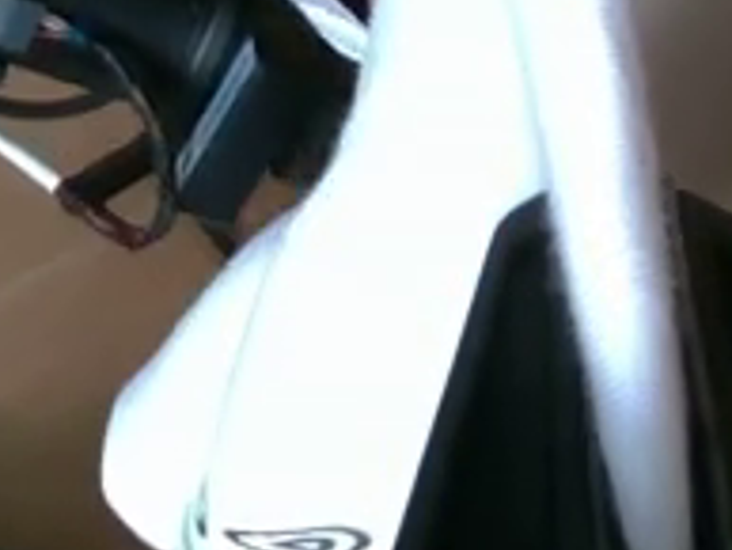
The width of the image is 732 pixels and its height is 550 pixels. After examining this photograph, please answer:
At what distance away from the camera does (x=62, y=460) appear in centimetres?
132.5

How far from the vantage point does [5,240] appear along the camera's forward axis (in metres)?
1.403

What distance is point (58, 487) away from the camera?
1314mm

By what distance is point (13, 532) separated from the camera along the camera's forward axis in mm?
1292
